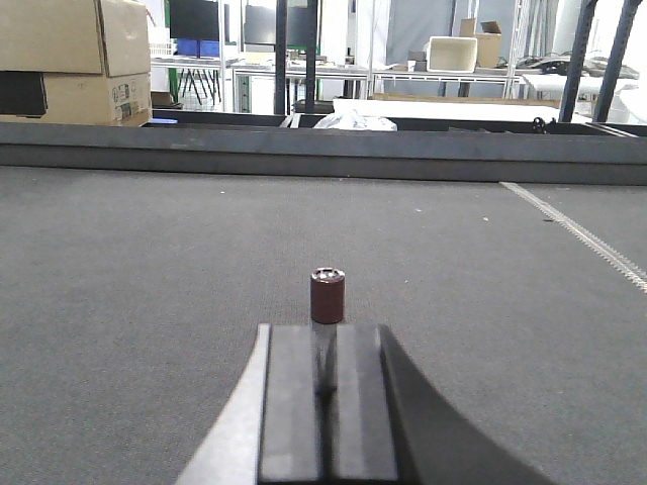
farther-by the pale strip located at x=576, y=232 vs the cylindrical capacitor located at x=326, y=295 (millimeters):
240
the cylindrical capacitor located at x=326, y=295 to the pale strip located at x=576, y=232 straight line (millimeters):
419
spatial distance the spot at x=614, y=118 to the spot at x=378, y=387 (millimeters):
2285
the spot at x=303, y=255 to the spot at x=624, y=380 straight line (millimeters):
325
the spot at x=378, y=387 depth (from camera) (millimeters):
91
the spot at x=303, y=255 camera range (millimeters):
569
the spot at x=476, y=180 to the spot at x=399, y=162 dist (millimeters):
144
